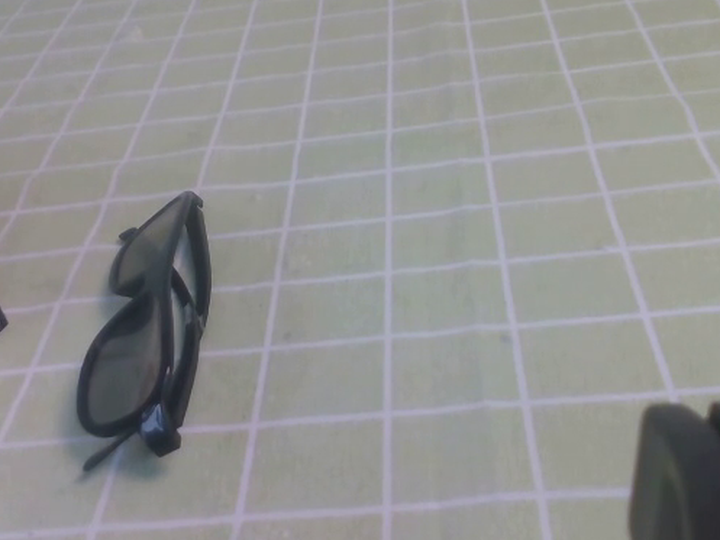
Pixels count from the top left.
**Question:** Need to know if pixel 661,210 is further from the camera than pixel 526,377.
(1) No
(2) Yes
**Answer:** 2

**Question:** Need to know if pixel 554,73 is further from the camera than pixel 5,521.
(1) No
(2) Yes
**Answer:** 2

**Question:** Pixel 515,395 is how far from the camera?
(1) 16.7 centimeters
(2) 31.1 centimeters
**Answer:** 2

**Question:** What's the range from the camera to pixel 559,393?
(1) 47.1 centimeters
(2) 20.2 centimeters
(3) 30.9 centimeters
**Answer:** 3

